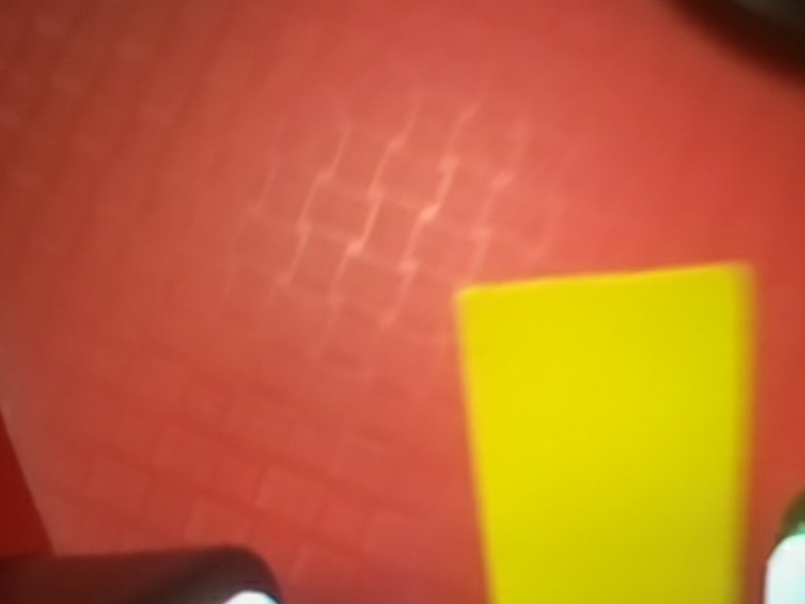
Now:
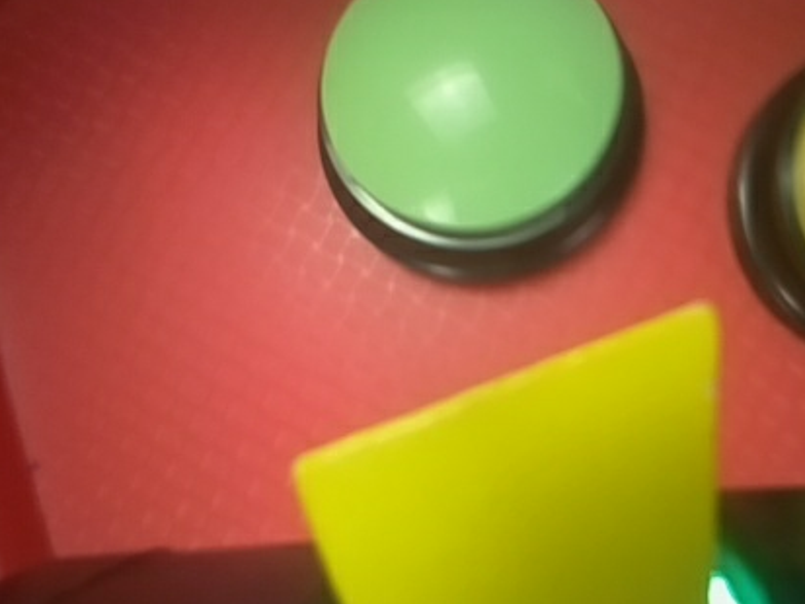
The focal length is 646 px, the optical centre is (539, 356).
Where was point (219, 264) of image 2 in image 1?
[423, 120]
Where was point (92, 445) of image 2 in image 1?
[212, 498]
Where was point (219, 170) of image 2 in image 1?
out of view
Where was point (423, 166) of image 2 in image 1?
out of view
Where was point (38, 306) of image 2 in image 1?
[71, 249]
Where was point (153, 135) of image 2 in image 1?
out of view
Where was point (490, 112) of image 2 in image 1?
out of view
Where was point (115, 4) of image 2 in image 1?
out of view
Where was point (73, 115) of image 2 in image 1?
out of view
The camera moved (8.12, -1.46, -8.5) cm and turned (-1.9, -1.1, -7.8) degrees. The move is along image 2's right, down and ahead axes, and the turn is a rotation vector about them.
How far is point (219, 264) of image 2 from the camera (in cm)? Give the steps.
Same point in image 1: (423, 120)
Lens distortion: small
With the camera's turn undone = (423, 120) rotated by (1.9, 1.1, 7.8) degrees = (469, 83)
Parallax in x = 469 − 219 = 250 px
Pixels from centre = 469 − 539 = -70 px
Depth = (focal length × move right − pixels from centre × move ahead) ÷ parallax = (646 × 8.12 − (-70) × (-8.5)) ÷ 250 = (5245.52 − 595) ÷ 250 = 4650.52 ÷ 250 = 18.6 cm
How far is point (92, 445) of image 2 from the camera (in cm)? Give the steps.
Same point in image 1: (212, 498)
Lens distortion: too large to triangulate
Depth ≈ 18.0 cm
